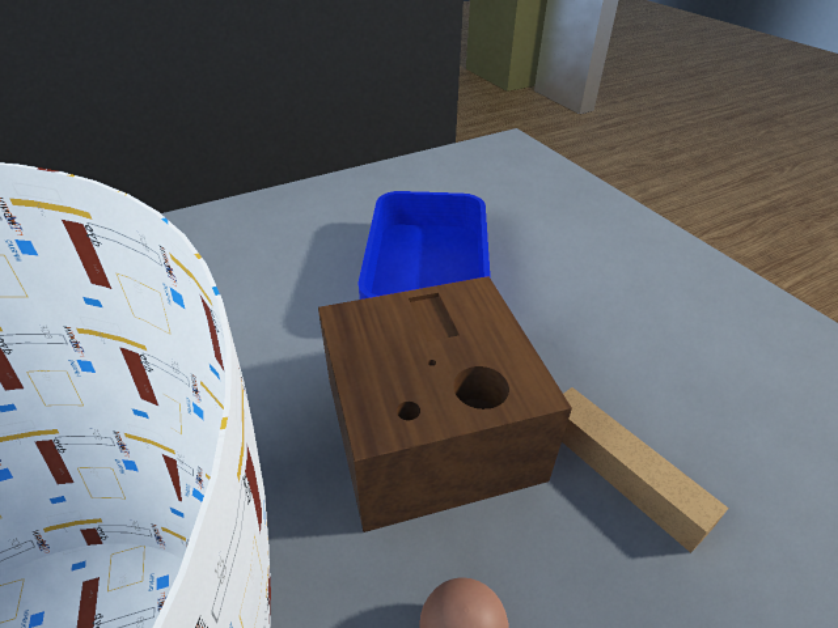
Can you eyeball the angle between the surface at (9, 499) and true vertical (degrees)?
about 15 degrees

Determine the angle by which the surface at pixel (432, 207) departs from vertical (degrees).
about 0 degrees

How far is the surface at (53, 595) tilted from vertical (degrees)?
about 90 degrees

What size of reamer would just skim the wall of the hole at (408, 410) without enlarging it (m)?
about 0.012 m

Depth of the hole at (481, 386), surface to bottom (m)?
about 0.028 m

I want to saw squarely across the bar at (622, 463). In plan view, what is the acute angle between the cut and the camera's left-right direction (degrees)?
about 39 degrees

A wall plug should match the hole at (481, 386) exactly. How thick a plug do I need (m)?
about 0.029 m

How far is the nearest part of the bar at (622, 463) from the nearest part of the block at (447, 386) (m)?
about 0.015 m

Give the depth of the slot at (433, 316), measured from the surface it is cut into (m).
about 0.004 m

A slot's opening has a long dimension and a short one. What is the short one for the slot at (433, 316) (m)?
about 0.020 m

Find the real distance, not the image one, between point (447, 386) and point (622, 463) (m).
about 0.111 m

